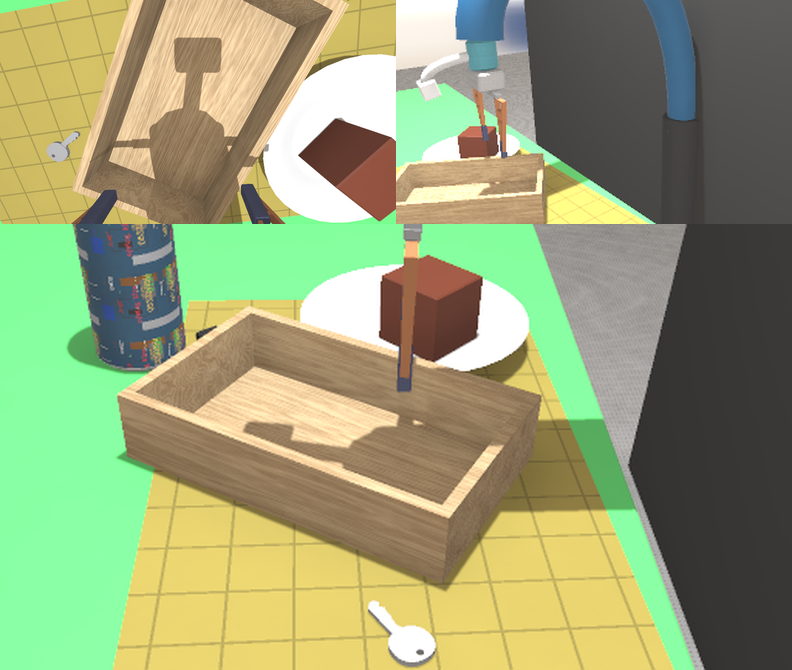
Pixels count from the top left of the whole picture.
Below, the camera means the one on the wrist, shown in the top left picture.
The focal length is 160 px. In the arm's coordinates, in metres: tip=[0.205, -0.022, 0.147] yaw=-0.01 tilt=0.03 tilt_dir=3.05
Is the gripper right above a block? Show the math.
Block: pixel (357, 165)
Going straight down, the gripper lands at: (188, 140)
Offset right in the image ≈ 0.137 m
Offset up in the image ≈ -0.004 m
Image right, in the arm's axes = (cos(yaw), sin(yaw)) = (cos(-0.01), sin(-0.01)) = (1.000, -0.010)
Image up, in the arm's axes = (-sin(yaw), cos(yaw)) = (0.010, 1.000)
Move = offset right × image right + offset up × image up = 0.137 × (1.000, -0.010) + (-0.004) × (0.010, 1.000) = (0.137, -0.005) m
Target = tip + move = (0.205, -0.022) + (0.137, -0.005) = (0.342, -0.027) m
Length of the move = √(0.137² + (-0.005)²) = 0.137 m
Lined up (within 0.02 m)? 0.137 ≥ 0.02, so no
